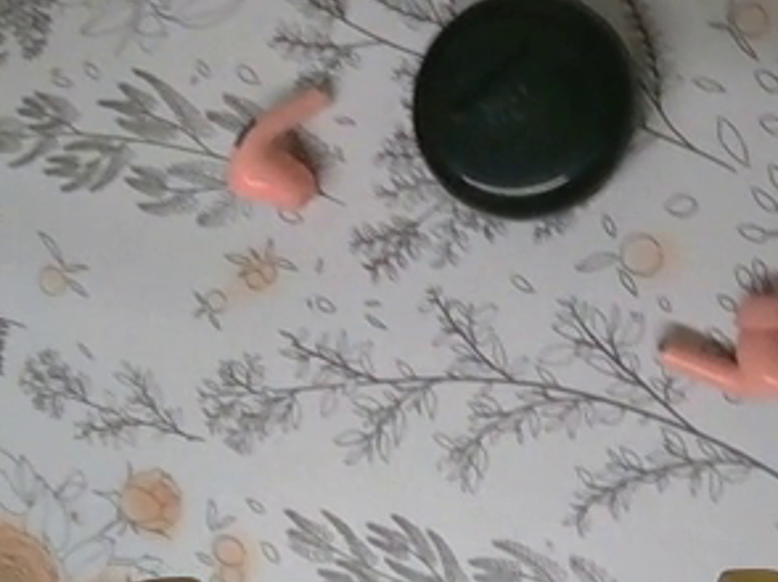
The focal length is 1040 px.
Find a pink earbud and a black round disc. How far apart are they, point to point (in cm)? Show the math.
Pink earbud: pixel (268, 175), depth ≈ 24.4 cm
Black round disc: pixel (527, 83), depth ≈ 21.4 cm
Gap in the image plane ≈ 6.1 cm
Depth gap = 24.4 - 21.4 = 3.0 cm
Distance = sqrt(gap in the image plane^2 + depth gap^2) = sqrt(6.1^2 + 3.0^2) = 6.8 cm
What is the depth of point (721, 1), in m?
0.219
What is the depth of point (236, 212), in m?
0.261
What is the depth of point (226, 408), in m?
0.264
